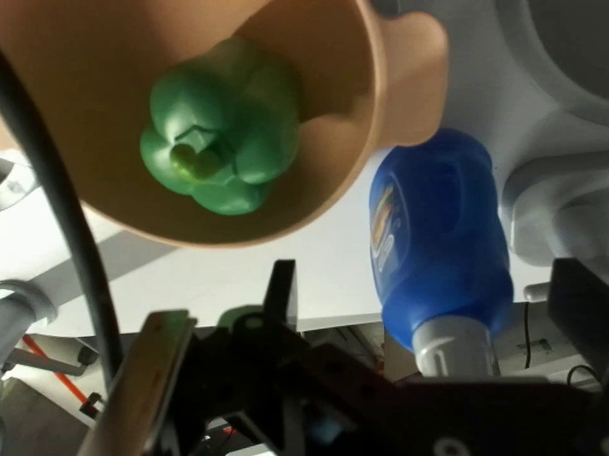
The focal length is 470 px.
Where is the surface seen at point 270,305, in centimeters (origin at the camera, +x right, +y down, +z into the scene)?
(-0.9, 2.1, 12.6)

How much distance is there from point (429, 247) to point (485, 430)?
8.6cm

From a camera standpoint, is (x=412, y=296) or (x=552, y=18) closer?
(x=412, y=296)

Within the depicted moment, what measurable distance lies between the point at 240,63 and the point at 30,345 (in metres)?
2.00

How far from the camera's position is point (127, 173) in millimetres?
179

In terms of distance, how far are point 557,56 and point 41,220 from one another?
0.28 metres

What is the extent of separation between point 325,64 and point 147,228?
8.8 centimetres

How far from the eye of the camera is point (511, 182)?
21.8 cm

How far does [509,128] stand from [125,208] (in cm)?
16.7

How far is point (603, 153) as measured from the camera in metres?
0.20

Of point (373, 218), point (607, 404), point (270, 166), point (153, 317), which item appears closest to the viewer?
point (607, 404)

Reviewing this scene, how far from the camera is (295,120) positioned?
0.16 metres

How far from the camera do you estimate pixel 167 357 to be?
10.1cm

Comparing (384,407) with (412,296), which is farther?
(412,296)

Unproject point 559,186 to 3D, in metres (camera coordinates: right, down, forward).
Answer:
(0.117, -0.019, 0.204)

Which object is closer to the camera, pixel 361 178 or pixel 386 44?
pixel 386 44

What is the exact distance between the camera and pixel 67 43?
0.548ft

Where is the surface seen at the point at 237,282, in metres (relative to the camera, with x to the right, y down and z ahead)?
(-0.041, 0.034, 0.294)

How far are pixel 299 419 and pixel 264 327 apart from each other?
2.3 centimetres

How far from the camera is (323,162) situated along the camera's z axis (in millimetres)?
173

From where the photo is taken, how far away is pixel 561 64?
0.19 metres

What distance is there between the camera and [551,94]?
19.6 cm

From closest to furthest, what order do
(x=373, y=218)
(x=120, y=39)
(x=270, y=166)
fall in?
(x=270, y=166), (x=120, y=39), (x=373, y=218)
